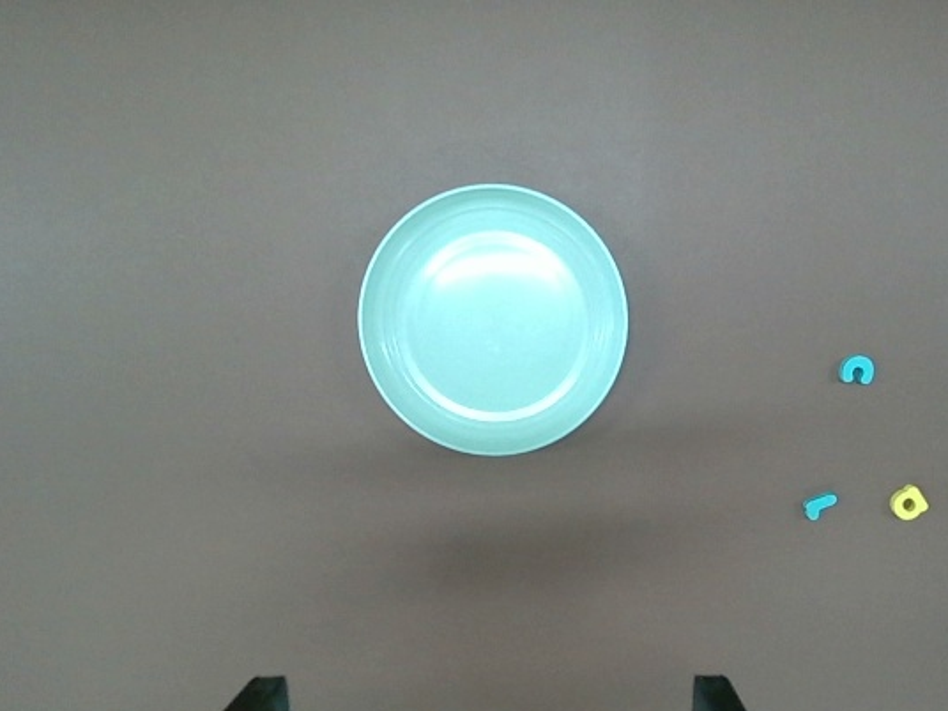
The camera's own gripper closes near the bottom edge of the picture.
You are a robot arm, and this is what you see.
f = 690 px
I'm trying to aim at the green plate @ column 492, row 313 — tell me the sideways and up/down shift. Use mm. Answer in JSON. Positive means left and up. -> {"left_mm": 23, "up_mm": 120}
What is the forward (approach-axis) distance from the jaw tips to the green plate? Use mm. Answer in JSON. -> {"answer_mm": 369}
